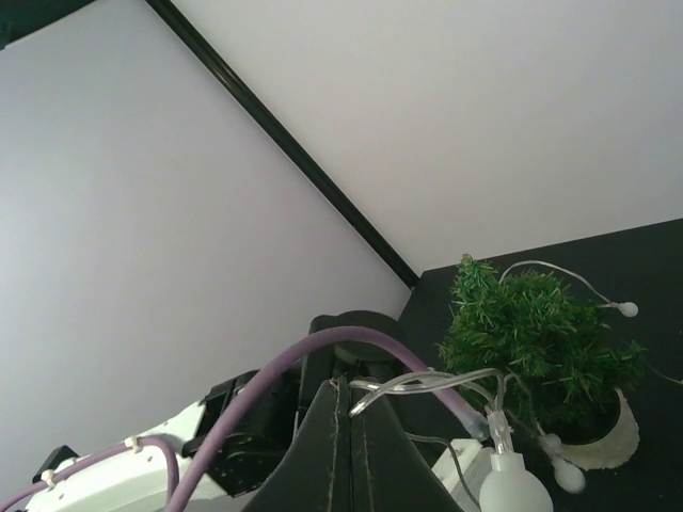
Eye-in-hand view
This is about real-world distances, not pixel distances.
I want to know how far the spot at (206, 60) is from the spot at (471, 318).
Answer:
~80.9 centimetres
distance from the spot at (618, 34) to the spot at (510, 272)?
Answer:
~46.1 centimetres
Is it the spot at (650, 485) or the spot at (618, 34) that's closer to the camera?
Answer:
the spot at (650, 485)
